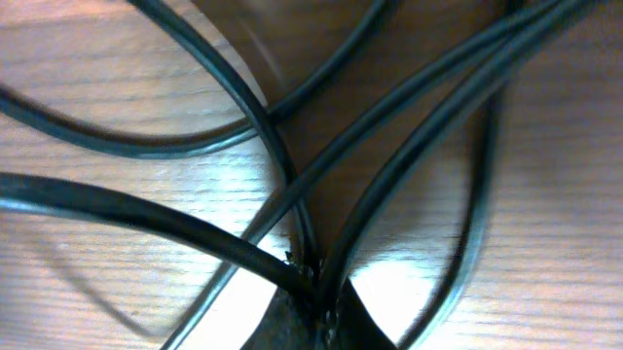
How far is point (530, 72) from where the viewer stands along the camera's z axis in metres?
0.068

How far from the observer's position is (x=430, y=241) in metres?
0.086

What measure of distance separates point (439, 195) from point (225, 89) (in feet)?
0.198

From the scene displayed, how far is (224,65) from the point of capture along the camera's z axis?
0.247ft

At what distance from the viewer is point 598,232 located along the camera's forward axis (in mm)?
79

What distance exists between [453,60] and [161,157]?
0.256 feet

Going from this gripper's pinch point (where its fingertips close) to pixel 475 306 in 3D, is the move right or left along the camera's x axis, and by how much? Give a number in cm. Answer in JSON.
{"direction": "right", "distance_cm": 5.0}

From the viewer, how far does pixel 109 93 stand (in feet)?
0.278

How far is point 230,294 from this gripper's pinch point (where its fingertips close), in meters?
0.028

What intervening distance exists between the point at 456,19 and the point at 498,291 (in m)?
0.074

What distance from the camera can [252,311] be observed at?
0.106 m

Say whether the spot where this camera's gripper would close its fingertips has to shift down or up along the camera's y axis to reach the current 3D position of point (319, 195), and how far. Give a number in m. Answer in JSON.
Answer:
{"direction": "up", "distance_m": 0.029}

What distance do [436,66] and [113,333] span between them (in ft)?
0.481

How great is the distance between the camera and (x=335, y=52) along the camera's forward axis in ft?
0.234

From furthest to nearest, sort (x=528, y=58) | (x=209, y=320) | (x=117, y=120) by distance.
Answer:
1. (x=209, y=320)
2. (x=117, y=120)
3. (x=528, y=58)

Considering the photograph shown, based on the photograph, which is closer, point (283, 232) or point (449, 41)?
point (449, 41)

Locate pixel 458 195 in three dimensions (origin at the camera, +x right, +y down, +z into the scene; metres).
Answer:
(0.038, 0.006, 0.080)

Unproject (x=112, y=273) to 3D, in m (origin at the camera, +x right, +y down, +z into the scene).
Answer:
(-0.069, 0.035, 0.110)

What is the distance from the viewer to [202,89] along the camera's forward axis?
8.0 cm

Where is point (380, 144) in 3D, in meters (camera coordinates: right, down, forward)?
(0.018, -0.007, 0.079)

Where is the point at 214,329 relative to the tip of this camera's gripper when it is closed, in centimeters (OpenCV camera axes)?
(-3.3, 2.1, 1.7)

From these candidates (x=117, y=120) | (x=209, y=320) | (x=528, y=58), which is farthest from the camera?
(x=209, y=320)

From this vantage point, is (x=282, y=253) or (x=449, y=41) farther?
(x=282, y=253)

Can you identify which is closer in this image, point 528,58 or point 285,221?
point 528,58

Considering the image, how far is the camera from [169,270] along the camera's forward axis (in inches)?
4.12

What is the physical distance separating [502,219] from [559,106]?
0.097 ft
